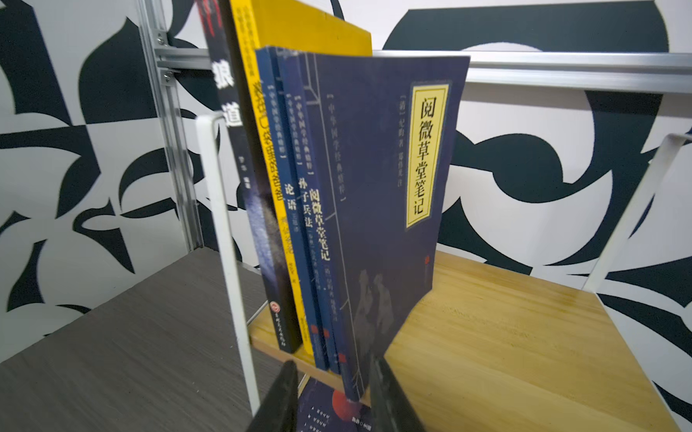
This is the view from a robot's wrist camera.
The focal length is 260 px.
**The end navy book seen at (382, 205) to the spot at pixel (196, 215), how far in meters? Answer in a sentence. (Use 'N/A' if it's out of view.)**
The distance is about 0.637 m.

